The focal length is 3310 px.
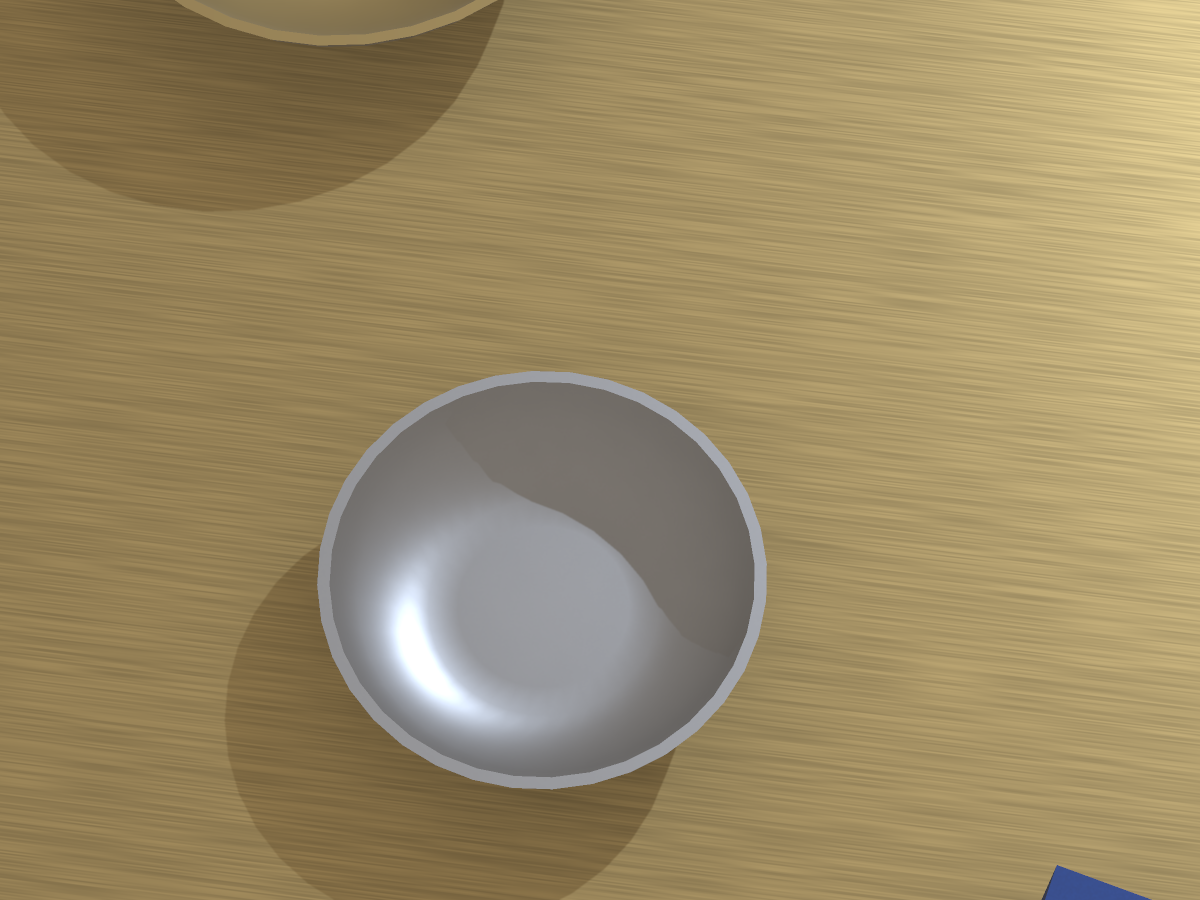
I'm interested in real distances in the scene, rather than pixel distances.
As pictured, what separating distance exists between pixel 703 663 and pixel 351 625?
0.285 ft

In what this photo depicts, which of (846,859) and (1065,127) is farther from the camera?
(1065,127)

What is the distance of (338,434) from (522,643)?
7.6 centimetres

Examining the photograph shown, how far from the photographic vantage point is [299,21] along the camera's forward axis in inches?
34.91

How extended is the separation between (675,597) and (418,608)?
64 millimetres

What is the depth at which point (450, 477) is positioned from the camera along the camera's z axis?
32.96 inches

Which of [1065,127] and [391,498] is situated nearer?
[391,498]

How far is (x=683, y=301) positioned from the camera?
2.849 ft

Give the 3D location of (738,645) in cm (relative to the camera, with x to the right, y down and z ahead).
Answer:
(3.4, 4.8, 80.4)

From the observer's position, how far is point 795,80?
0.895 metres

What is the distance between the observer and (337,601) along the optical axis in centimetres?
81.0

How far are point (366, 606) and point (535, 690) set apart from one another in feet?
0.153

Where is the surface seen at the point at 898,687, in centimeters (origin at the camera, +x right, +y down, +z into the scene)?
(7.4, 5.9, 82.5)

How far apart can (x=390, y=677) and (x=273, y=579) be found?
0.149ft

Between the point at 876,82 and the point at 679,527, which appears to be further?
the point at 876,82

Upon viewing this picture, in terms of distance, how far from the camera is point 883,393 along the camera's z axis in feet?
2.814

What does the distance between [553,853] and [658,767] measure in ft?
0.111

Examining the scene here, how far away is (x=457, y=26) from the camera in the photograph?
90.2cm

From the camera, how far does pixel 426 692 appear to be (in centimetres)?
81.6

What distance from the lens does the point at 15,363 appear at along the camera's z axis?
86.1 cm

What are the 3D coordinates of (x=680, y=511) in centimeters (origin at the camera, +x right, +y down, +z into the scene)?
(2.0, 1.5, 83.3)
